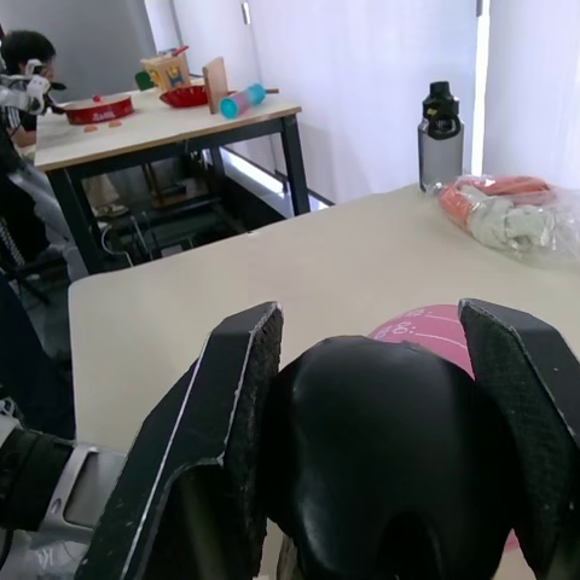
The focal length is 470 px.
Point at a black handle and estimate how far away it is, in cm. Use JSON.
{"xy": [380, 448], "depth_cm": 6.5}
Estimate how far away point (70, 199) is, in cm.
138.4
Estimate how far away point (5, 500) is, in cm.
28.9
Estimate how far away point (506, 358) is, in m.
0.074
